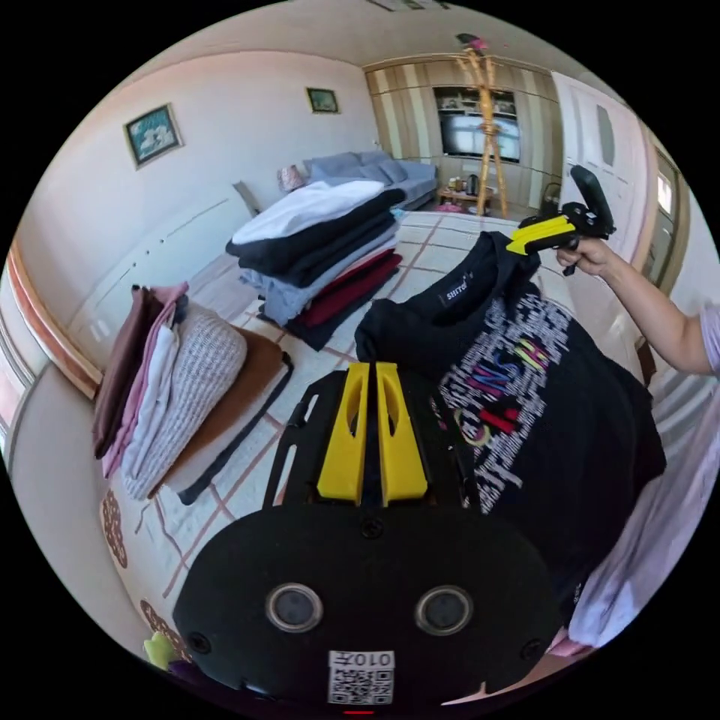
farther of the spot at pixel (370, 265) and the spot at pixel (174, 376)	the spot at pixel (370, 265)
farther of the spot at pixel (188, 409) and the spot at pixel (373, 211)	the spot at pixel (373, 211)
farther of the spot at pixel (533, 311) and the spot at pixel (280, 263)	the spot at pixel (533, 311)
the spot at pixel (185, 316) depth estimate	9.3in
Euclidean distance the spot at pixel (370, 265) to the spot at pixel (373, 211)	5.0in
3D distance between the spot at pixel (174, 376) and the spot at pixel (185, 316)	3.4in
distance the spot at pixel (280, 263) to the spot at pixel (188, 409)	10.0in
